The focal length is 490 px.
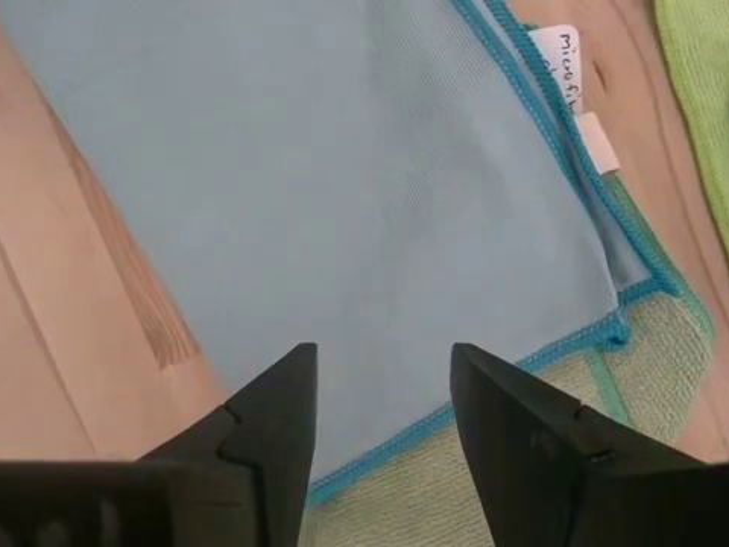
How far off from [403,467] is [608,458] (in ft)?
0.497

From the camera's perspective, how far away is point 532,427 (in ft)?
0.233

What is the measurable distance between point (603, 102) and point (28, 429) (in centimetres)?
28.6

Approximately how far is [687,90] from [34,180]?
0.905ft

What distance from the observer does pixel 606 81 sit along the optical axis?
0.206 meters

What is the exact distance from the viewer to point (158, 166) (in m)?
0.208

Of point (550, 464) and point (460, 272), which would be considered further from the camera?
point (460, 272)

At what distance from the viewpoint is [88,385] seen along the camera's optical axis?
8.30 inches

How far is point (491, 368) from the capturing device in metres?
0.091

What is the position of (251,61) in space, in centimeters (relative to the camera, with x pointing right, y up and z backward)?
(-4.8, 8.9, -20.6)

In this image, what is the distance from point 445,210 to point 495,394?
131 mm

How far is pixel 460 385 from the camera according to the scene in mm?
99

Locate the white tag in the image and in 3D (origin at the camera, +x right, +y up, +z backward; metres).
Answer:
(564, 84), at (0.078, 0.074, -0.197)

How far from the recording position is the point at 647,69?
0.205 metres

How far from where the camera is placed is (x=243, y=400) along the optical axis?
7.5cm

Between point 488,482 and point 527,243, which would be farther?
point 527,243

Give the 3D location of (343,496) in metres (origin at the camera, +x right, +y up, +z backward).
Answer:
(-0.009, -0.092, -0.201)

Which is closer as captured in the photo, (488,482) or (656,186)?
(488,482)
